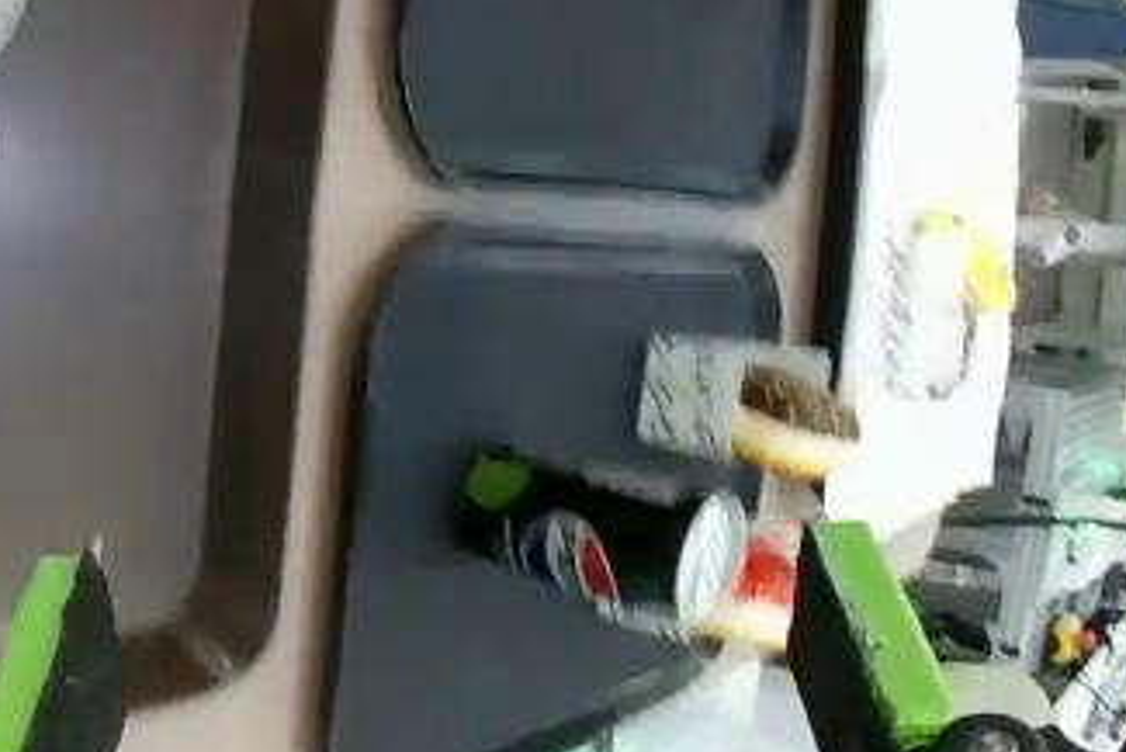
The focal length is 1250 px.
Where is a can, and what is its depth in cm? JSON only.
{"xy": [649, 549], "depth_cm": 46.4}
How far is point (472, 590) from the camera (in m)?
0.548
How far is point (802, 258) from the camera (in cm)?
76.6
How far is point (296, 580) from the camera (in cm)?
47.1
